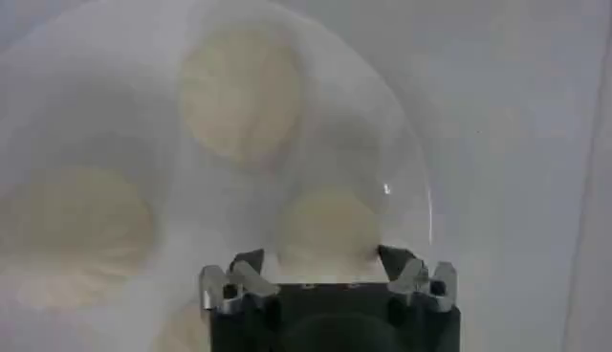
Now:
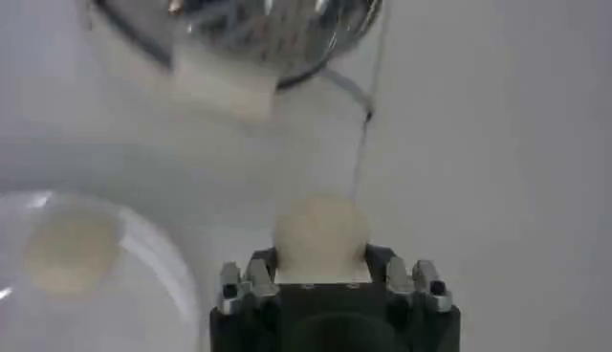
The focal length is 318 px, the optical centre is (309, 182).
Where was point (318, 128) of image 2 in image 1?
out of view
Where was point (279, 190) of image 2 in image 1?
out of view
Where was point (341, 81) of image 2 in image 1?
out of view
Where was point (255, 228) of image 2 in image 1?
[509, 24]
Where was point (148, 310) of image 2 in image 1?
[379, 161]
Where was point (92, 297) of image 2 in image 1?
[300, 145]
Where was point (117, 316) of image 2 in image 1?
[338, 172]
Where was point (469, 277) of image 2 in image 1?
out of view
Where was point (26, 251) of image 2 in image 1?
[199, 72]
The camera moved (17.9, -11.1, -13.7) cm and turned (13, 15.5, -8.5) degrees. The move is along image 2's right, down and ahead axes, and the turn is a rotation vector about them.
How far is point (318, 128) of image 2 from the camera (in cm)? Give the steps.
Same point in image 1: out of view, so can't triangulate
Depth by eye ≈ 53.0 cm
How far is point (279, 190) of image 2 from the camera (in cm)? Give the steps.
Same point in image 1: out of view, so can't triangulate
Depth by eye ≈ 48.2 cm
